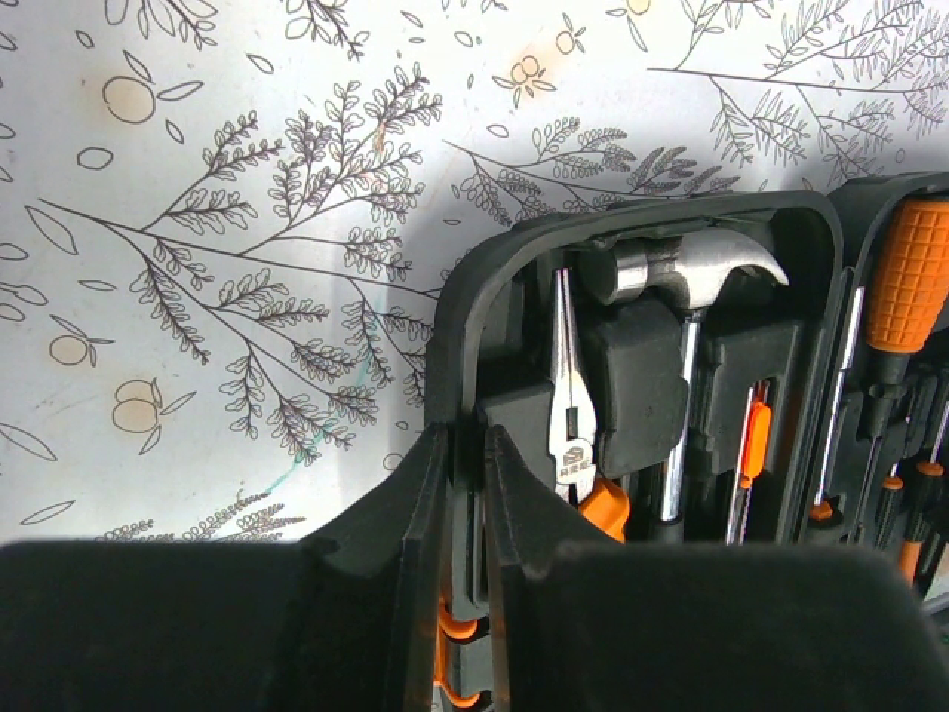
Q1. From the camera's view, which way, right or left, would the hammer at (x=690, y=266) need to slide to meet the gripper?
A1. Left.

Q2. If this photo were cropped to just its right half, would most of the hammer at (x=690, y=266) survive the crop?
A2. Yes.

Q3. Suppose a fan blew on the thicker screwdriver at (x=911, y=281) from the side that faces the centre of the picture. Which way would it get pushed, right or left?
A3. Right.

